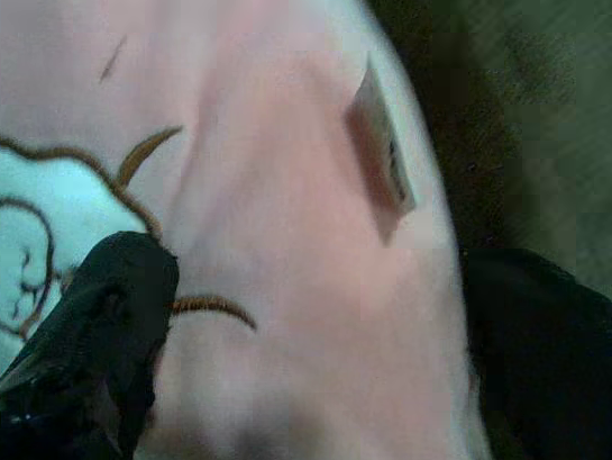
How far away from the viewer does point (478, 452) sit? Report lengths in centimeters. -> approximately 8.7 centimeters
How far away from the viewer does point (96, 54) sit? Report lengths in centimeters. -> approximately 10.0 centimeters
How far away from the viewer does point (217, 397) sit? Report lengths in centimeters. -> approximately 9.3 centimeters
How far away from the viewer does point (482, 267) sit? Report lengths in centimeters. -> approximately 9.0 centimeters
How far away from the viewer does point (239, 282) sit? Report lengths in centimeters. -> approximately 9.6 centimeters
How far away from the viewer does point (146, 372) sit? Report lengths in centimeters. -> approximately 8.2 centimeters
